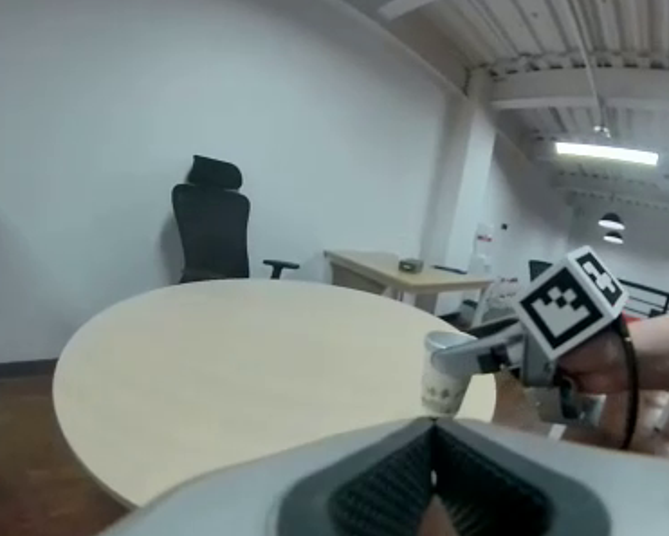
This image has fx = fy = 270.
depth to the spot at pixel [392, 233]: 7.1 feet.
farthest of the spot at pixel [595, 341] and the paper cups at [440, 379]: The paper cups at [440, 379].
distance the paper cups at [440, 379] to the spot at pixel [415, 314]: 1.9 feet.
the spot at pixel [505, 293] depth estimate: 11.2 feet.
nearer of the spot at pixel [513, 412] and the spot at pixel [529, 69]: The spot at pixel [513, 412].
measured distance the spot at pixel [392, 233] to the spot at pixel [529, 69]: 6.4 feet.
